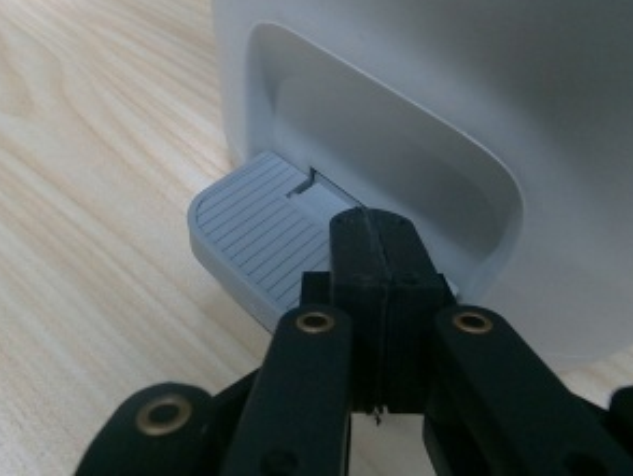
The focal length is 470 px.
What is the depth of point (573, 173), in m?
0.07
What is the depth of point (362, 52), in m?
0.09
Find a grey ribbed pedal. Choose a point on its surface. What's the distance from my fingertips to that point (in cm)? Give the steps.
Where the fingertips would meet: pixel (363, 244), depth ≈ 11.2 cm
Grey ribbed pedal: pixel (259, 218), depth ≈ 12.3 cm
Ahead = object depth - fingertip depth = 12.3 - 11.2 = 1.1 cm
Right of the fingertips ≈ -2.6 cm
Down from the fingertips ≈ -0.6 cm
Distance = √(ahead² + right² + down²) = √(1.1² + (-2.6)² + (-0.6)²) = 2.9 cm
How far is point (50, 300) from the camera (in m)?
0.13
